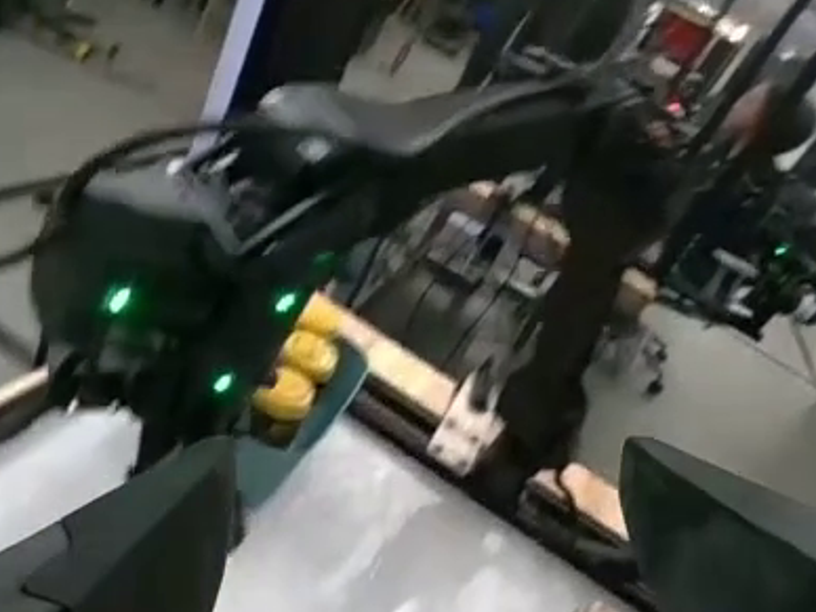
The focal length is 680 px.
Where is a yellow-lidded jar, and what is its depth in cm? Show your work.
Pixel: (272, 427)
Endpoints: (261, 437), (300, 372)
Size in the image = √((300 − 261)² + (437 − 372)²) = 76 px
Real size ≈ 6.0 cm
Distance from the camera = focal length × real size ÷ size in the image = 680 × 6.0 ÷ 76 = 53.7 cm
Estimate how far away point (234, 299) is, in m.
0.32
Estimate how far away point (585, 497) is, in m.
0.77
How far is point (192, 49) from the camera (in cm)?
432.8
